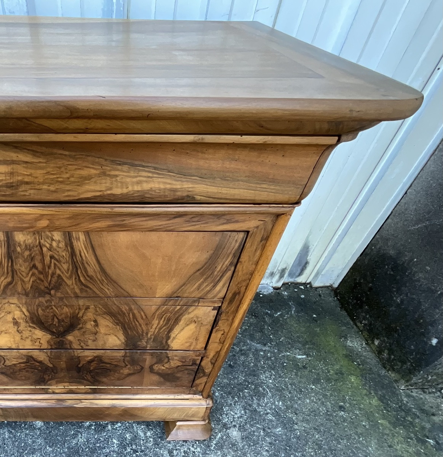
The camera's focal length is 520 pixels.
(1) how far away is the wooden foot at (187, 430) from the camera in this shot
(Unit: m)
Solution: 1.31 m, roughly.
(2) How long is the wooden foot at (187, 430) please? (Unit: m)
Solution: Estimated 0.12 m.
